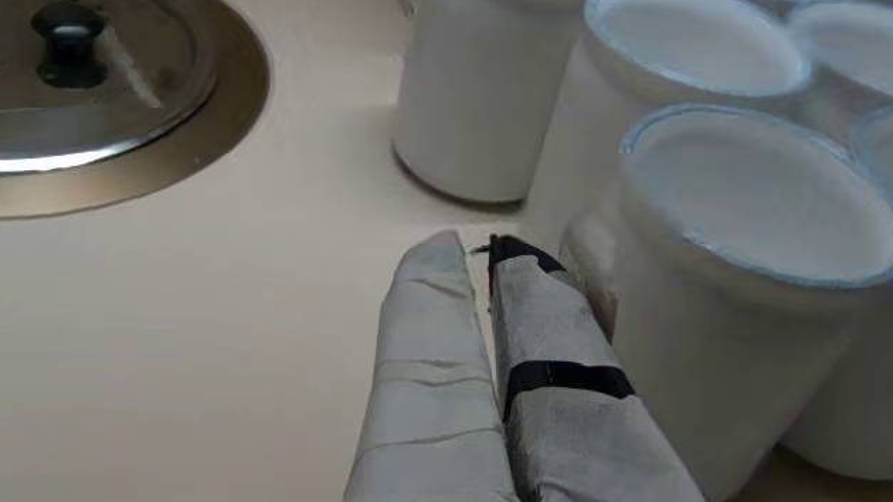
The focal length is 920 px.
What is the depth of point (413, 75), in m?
0.47
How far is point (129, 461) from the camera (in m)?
0.34
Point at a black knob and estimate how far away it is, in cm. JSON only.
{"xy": [65, 21], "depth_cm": 50.2}
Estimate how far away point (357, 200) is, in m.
0.48
